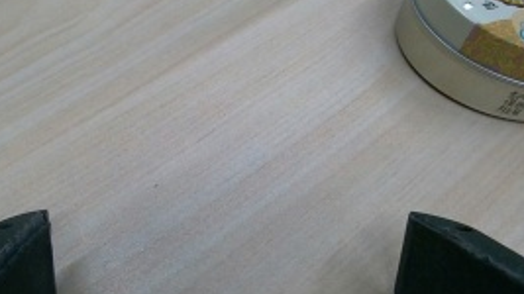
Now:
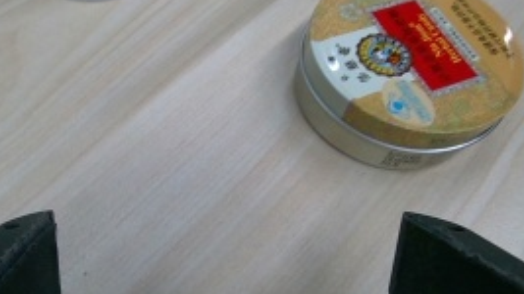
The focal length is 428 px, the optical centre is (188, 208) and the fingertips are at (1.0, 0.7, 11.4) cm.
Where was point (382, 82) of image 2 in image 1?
[512, 12]
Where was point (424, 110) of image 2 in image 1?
out of view
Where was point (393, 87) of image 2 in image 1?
out of view
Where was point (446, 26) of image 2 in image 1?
out of view
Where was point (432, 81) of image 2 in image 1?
out of view
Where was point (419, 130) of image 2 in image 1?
out of view
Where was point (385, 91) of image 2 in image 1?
[516, 19]
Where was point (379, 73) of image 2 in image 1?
[508, 3]
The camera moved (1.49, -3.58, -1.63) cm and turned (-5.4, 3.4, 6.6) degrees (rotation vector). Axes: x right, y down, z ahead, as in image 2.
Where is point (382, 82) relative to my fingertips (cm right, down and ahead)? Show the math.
Same point in image 1: (512, 12)
Lens distortion: small
Without the rotation = (512, 12) rotated by (5.4, -3.4, -6.6) degrees = (463, -65)
Shift in y = -65 − 82 = -147 px
Pixels from centre = -65 − 208 = -273 px
Depth = (focal length × move down − pixels from centre × move ahead) / shift = (428 × (-3.58) − (-273) × (-1.63)) / (-147) = (-1532.24 − 444.99) / (-147) = -1977.23 / (-147) = 13.5 cm
Right of the camera = (x − centre x) × depth / focal length = (382 − 188) × 13.5 / 428 = 6.1 cm
Down from the camera = (y − centre y) × depth / focal length = (82 − 208) × 13.5 / 428 = -4.0 cm
From the fingertips = (right, down, depth) − fingertips = (6.1, -4.0, 13.5) − (1.0, 0.7, 11.4) = (5.1, -4.7, 2.1) cm
Would the fingertips close on that exact spot? no
